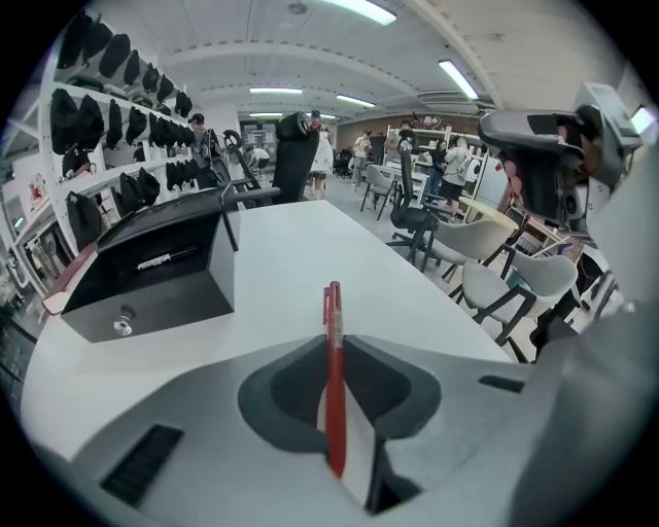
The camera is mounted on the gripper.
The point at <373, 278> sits 7.3 in from the camera.
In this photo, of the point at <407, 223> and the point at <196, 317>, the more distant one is the point at <407, 223>.
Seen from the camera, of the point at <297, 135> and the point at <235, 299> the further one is the point at <297, 135>.
